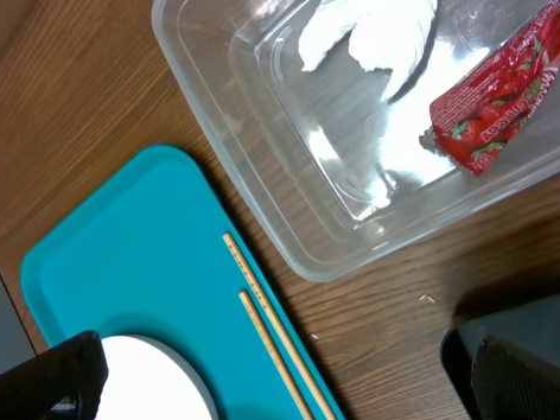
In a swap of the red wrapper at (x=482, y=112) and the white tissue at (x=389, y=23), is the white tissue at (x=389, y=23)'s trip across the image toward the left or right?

right

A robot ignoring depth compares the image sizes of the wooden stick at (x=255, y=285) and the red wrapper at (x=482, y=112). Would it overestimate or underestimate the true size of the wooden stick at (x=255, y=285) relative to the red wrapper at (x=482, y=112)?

underestimate

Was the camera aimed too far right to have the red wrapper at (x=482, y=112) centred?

no

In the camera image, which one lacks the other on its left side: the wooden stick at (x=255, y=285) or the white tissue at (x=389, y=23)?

the wooden stick

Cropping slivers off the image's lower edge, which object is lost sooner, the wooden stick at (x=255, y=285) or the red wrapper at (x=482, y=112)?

the wooden stick

